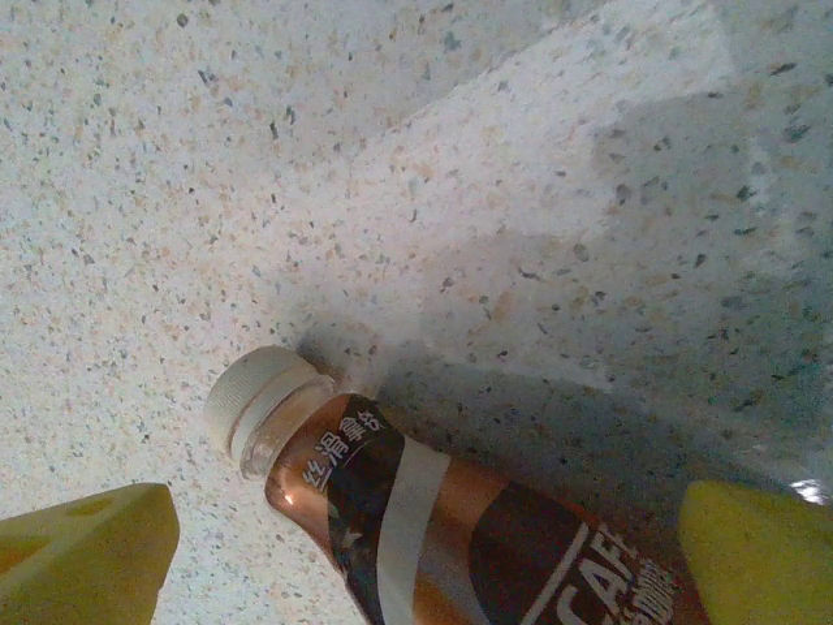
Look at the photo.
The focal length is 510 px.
How far apart sideways are the gripper tips and the white cap @ (262, 397), and in what direction?
(A) right 4.0 cm
(B) left 4.0 cm
B

lateral delta fingertips to the bottle @ (430, 522)
Report lengths in cm.
Right 0.1 cm.

